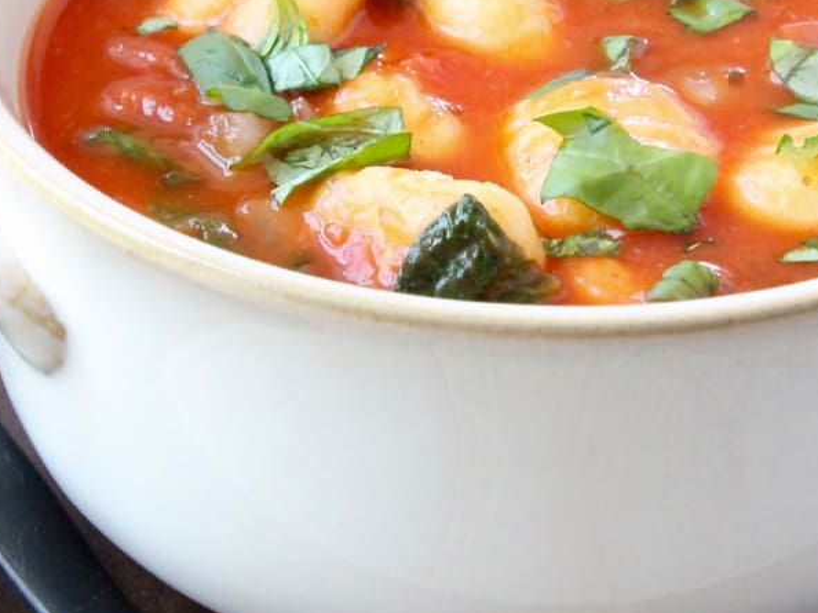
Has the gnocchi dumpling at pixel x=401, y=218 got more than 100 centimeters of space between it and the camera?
no
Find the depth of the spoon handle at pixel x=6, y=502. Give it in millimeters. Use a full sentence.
From the viewpoint of this photo, the spoon handle at pixel x=6, y=502 is 504 millimeters away.
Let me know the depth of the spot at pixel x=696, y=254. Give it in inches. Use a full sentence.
The spot at pixel x=696, y=254 appears at a camera distance of 19 inches.
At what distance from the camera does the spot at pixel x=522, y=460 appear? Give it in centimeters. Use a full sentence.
The estimated depth of the spot at pixel x=522, y=460 from the camera is 45 centimeters.
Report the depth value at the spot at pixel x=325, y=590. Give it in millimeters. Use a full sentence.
The camera sees the spot at pixel x=325, y=590 at a depth of 471 millimeters.
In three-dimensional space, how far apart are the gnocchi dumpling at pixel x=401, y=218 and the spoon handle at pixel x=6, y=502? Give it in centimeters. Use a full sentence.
Going straight from the gnocchi dumpling at pixel x=401, y=218 to the spoon handle at pixel x=6, y=502 covers 7 centimeters.
